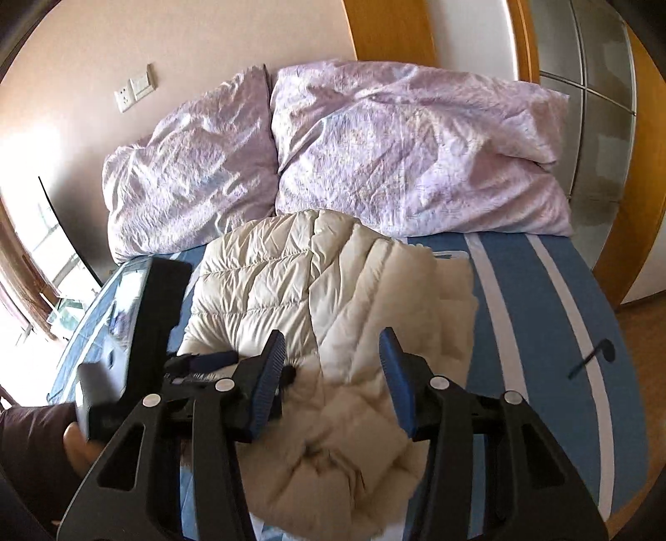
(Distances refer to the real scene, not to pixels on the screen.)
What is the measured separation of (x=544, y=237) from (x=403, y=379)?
47.0 cm

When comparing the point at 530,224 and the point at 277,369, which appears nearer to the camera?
the point at 277,369

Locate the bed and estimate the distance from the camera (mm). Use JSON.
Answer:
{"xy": [541, 333], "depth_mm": 243}

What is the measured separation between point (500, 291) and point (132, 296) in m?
0.399

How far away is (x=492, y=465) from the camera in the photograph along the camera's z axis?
0.164ft

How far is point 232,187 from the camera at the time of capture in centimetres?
47.6

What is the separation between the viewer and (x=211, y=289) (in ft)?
0.773

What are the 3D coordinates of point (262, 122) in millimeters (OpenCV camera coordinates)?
(-137, -293, 423)

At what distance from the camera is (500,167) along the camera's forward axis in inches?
12.51

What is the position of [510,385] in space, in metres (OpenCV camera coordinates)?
(0.193, 0.121, 0.212)

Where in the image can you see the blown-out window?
(10, 340)

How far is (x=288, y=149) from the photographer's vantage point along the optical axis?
411 millimetres

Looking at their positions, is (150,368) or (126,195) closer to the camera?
(150,368)

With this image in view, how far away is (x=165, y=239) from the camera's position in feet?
1.743

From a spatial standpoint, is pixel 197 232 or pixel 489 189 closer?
pixel 489 189

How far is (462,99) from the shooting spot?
298 millimetres

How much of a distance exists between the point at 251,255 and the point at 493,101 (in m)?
0.431

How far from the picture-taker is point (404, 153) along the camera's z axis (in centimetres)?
34.5

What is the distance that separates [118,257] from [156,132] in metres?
0.403
